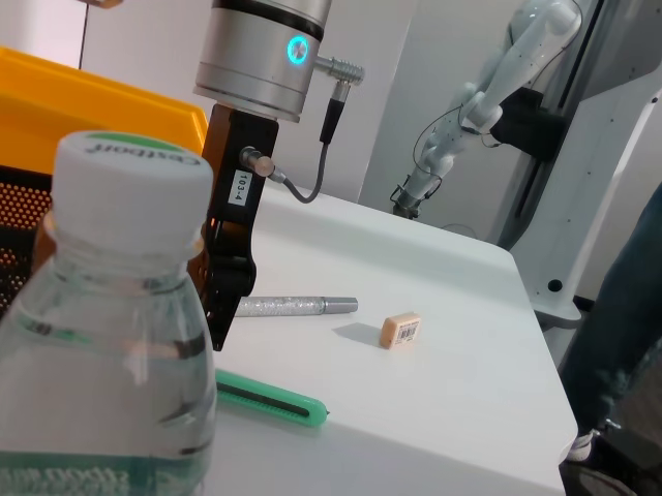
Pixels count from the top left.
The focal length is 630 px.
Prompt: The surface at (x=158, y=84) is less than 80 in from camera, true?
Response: yes

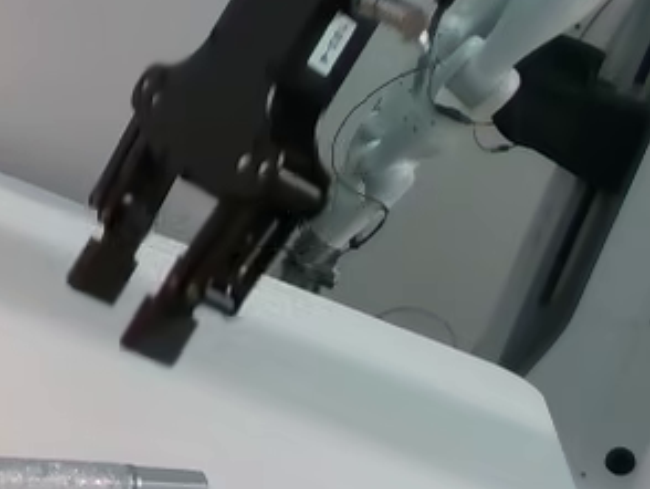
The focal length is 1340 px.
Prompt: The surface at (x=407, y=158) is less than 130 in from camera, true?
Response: yes

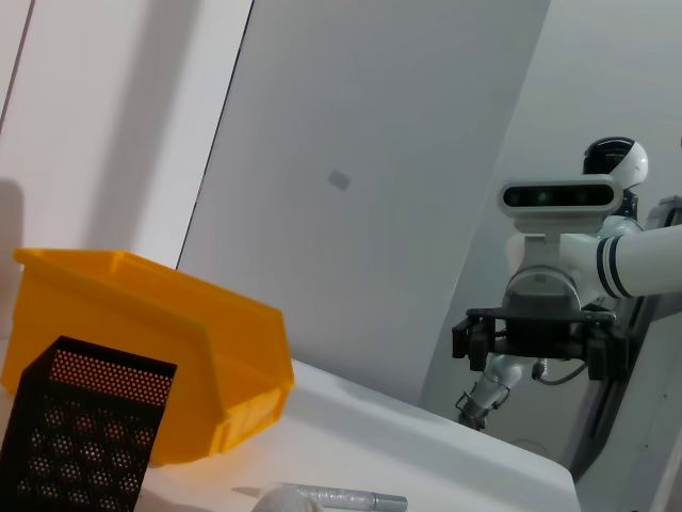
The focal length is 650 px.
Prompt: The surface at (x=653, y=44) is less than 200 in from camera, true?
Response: yes

